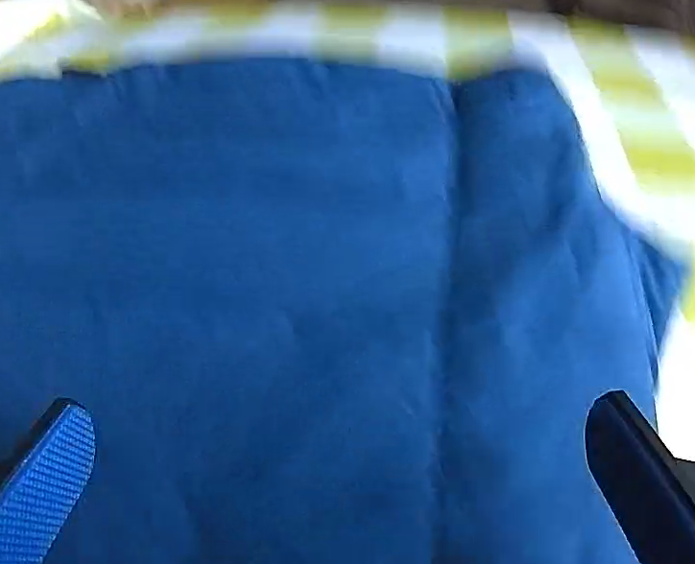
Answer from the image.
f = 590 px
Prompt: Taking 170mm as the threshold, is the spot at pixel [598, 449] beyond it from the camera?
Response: no

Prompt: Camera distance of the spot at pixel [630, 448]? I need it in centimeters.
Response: 9.1

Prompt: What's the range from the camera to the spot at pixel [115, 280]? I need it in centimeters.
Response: 17.9

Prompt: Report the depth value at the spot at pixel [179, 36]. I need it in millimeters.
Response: 487

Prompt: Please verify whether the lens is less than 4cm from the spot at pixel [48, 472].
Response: no

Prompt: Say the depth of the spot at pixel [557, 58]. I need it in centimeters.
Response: 43.1

